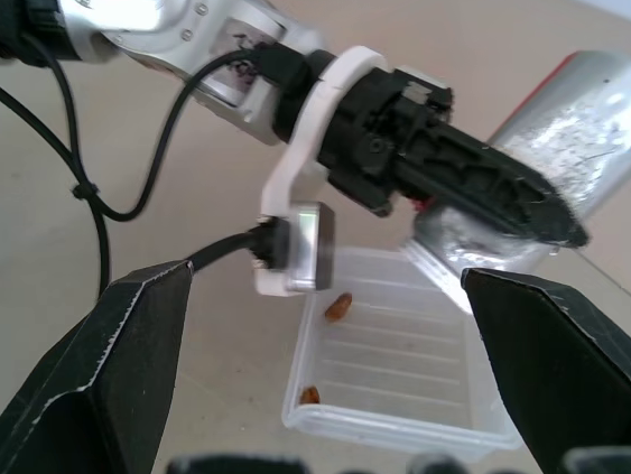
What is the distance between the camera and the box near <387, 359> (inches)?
10.7 inches
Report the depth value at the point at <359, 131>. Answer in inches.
7.1 inches
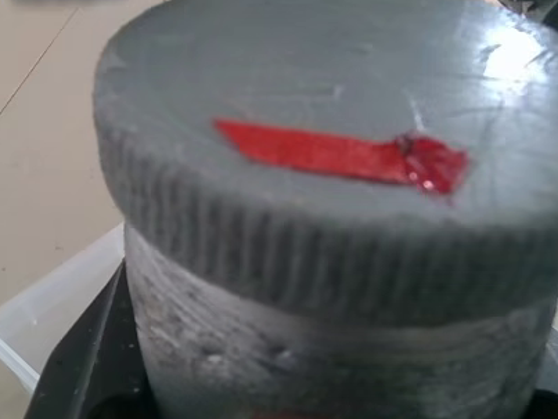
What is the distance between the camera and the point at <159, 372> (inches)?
2.4 inches
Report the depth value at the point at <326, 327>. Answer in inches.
2.2 inches
